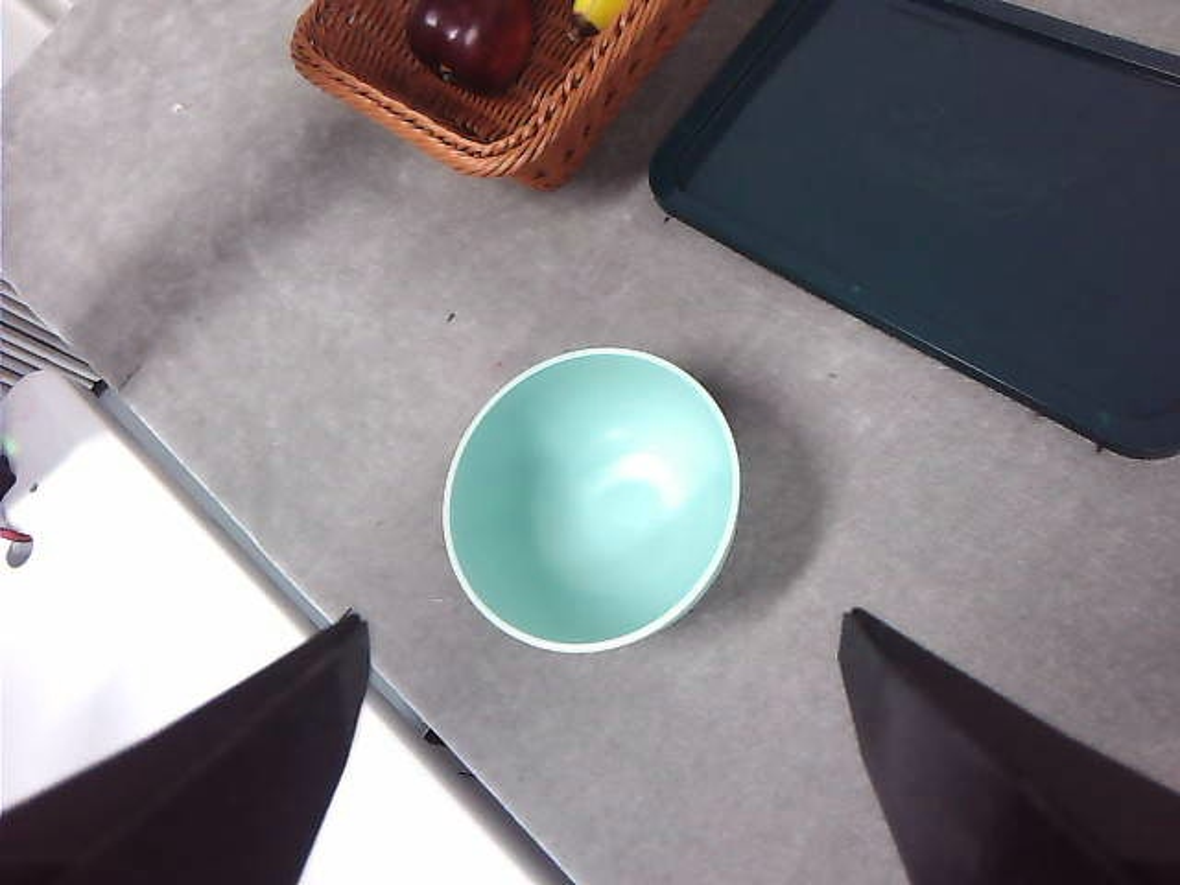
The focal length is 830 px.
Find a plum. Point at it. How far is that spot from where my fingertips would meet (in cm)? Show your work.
Where the fingertips would meet: at (611, 639), depth ≈ 12.3 cm
Plum: at (474, 37), depth ≈ 42.0 cm
Ahead = object depth − fingertip depth = 42.0 − 12.3 = 29.7 cm
Right of the fingertips ≈ -6.6 cm
Down from the fingertips ≈ -23.2 cm
Total distance = √(ahead² + right² + down²) = √(29.7² + (-6.6)² + (-23.2)²) = 38.3 cm
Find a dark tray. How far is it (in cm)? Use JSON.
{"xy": [959, 205], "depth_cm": 36.3}
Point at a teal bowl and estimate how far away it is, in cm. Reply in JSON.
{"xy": [590, 500], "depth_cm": 36.9}
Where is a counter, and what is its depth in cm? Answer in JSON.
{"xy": [279, 277], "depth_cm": 48.3}
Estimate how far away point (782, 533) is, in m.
0.344
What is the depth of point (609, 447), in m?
0.367
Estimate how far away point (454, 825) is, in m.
0.344
